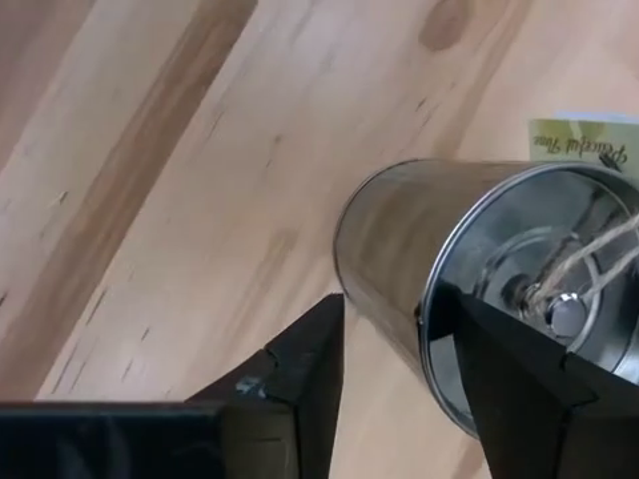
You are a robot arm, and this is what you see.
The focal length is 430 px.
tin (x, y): (514, 281)
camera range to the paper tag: 5.0in
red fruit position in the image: Not found
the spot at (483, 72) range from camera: 7.3in
